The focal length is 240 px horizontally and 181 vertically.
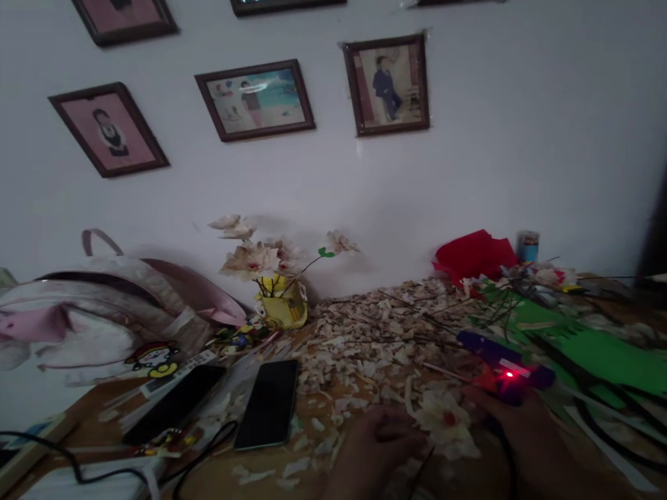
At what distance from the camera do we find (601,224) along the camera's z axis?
576 millimetres

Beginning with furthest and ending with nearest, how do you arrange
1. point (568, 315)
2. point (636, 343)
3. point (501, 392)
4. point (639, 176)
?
point (639, 176) → point (568, 315) → point (636, 343) → point (501, 392)

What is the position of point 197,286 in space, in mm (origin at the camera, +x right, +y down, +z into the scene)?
(-353, 128, 670)

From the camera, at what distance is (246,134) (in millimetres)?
516

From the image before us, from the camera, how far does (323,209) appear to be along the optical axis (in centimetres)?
61.1

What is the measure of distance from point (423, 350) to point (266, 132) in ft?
2.144

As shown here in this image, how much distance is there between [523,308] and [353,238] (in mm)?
424

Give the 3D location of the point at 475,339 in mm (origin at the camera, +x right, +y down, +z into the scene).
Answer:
(182, 152, 304)

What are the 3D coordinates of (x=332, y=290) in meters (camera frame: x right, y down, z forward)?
(-0.001, 0.149, 0.686)

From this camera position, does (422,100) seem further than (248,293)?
No

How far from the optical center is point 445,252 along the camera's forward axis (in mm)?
626

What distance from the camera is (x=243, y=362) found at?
0.514 meters

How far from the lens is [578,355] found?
375mm

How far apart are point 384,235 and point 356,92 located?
40.9cm

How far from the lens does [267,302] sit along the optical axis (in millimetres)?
585

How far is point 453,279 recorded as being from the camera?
532mm

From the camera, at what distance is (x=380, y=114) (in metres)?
0.480

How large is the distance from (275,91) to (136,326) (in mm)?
634

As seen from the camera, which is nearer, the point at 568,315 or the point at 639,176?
the point at 568,315

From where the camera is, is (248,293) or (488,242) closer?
(488,242)

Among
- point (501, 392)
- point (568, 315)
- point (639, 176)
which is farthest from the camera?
point (639, 176)

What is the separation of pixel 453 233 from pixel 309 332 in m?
0.476

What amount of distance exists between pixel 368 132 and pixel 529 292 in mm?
578
